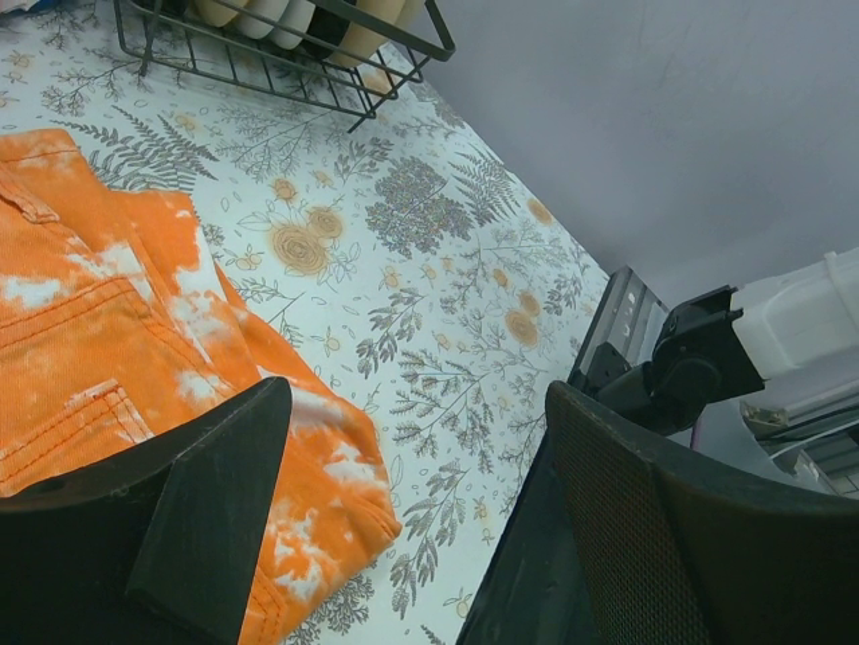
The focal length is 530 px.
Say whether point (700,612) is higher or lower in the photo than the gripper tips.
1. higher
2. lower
2. lower
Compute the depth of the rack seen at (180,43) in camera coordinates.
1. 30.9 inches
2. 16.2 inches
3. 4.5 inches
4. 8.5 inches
2. 16.2 inches
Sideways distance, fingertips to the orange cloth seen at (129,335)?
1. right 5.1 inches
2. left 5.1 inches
2. left 5.1 inches
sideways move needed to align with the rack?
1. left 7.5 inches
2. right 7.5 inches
1. left 7.5 inches
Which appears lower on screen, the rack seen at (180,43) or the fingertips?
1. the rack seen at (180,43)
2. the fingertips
2. the fingertips
